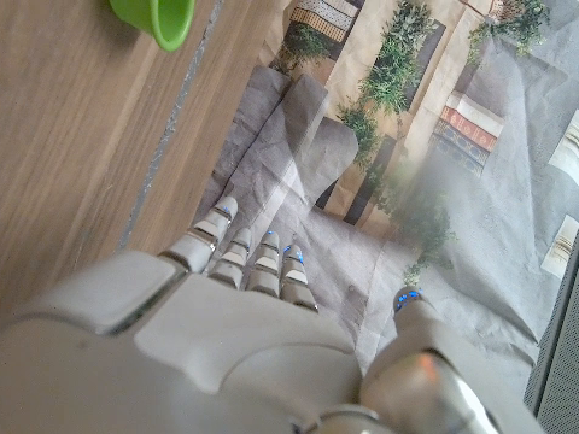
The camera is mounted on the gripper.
Taking the spot at <134, 93> as the closer one, how much farther is the spot at <389, 252>?
[A] 19.4 centimetres
[B] 39.0 centimetres
B
Under 80 centimetres from the camera, the spot at <259, 189>?
[A] Yes
[B] No
A
How far apart, point to point, are the spot at <389, 252> and the spot at <525, 185>?
[A] 20.4 centimetres
[B] 7.2 centimetres
[C] 34.3 centimetres
[D] 12.1 centimetres
C
Measure the straight-line distance from the spot at <577, 65> to the spot at <134, 93>.
[A] 90.5 centimetres
[B] 56.8 centimetres
[C] 35.6 centimetres
A
Please give distance of the spot at <404, 112> from the spot at <259, 189>.
[A] 34.7 centimetres
[B] 18.6 centimetres
A
